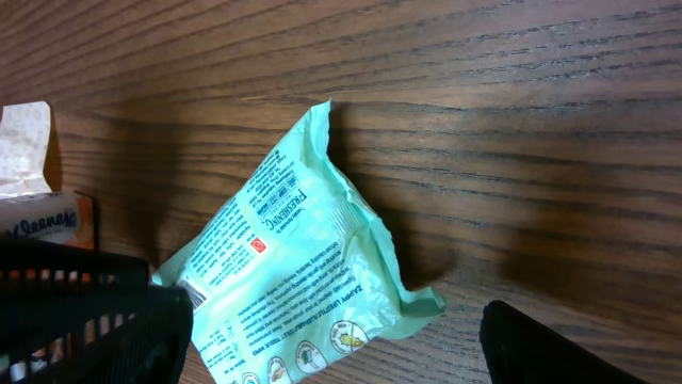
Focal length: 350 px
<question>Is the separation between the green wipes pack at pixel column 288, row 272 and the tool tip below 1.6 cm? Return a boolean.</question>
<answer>false</answer>
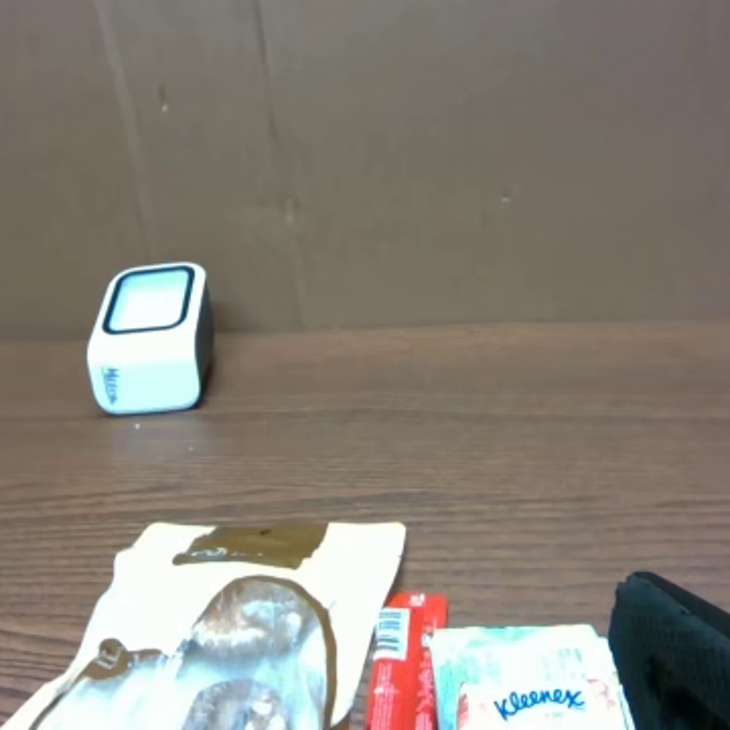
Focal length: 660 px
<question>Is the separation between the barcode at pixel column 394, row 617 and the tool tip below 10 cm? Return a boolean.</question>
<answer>false</answer>
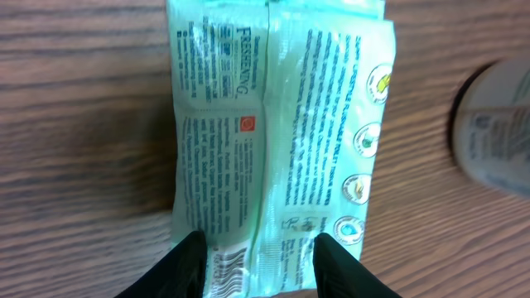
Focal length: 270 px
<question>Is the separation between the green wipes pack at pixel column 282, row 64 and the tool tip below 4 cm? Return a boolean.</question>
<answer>false</answer>
